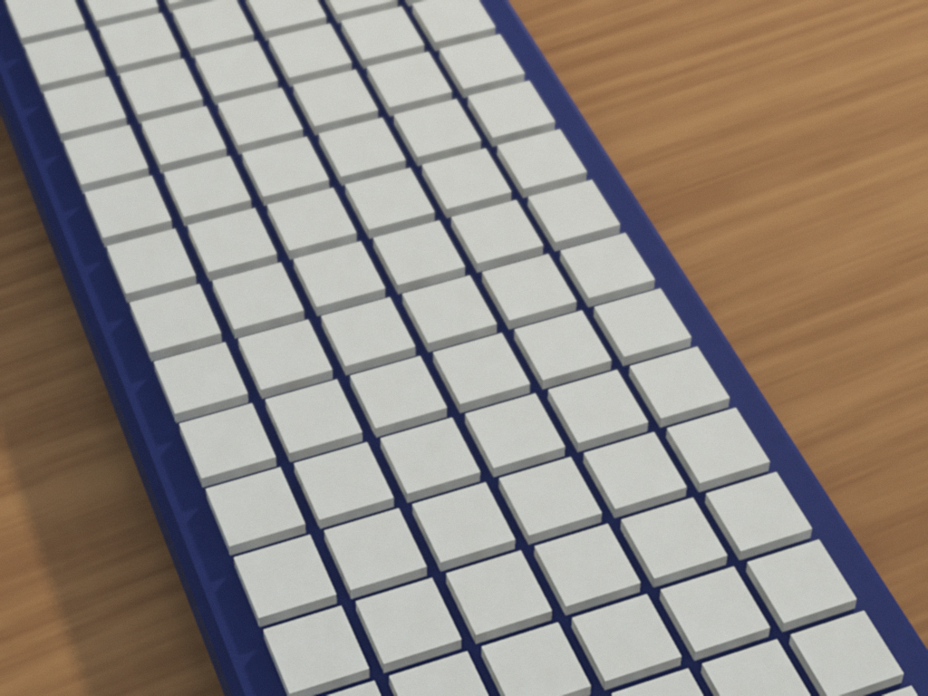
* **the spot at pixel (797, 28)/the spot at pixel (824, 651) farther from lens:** The spot at pixel (797, 28)
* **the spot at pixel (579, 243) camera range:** 52.5 cm
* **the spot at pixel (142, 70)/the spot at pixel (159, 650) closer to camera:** The spot at pixel (159, 650)
